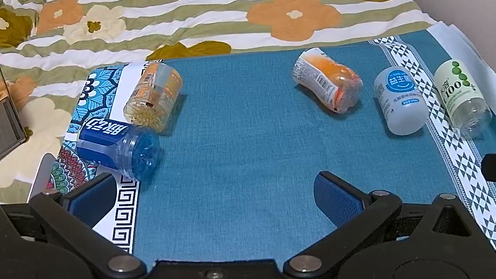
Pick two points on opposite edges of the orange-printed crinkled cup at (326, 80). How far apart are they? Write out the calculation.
True size: about 5.4 cm
Endpoints: (314, 95), (341, 64)
Size in the image = sqrt((341 - 314)^2 + (95 - 64)^2) = 41 px
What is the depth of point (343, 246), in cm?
6.6
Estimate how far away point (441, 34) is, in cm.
47.9
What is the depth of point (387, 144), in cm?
34.9
